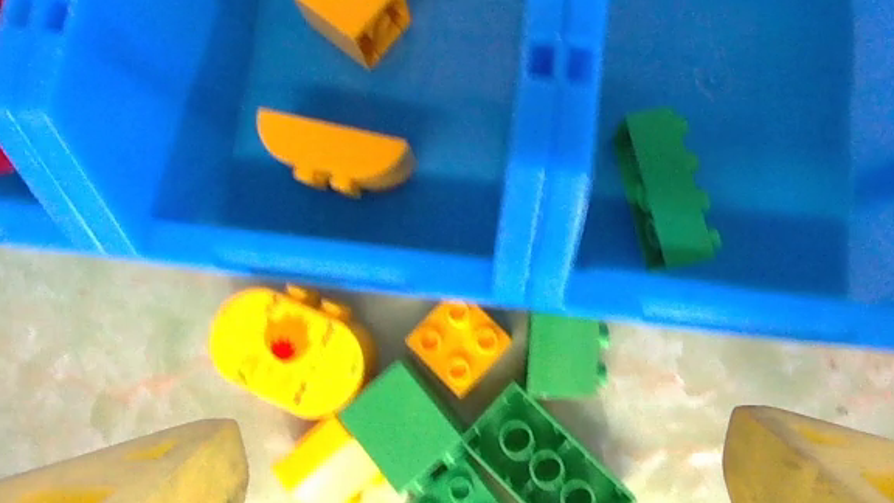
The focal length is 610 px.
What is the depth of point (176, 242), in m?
0.218
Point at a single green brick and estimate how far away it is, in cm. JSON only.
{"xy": [666, 187], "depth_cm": 23.7}
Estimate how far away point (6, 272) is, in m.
0.276
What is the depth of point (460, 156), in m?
0.274
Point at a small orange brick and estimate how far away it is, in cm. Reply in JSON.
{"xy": [457, 345], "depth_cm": 24.4}
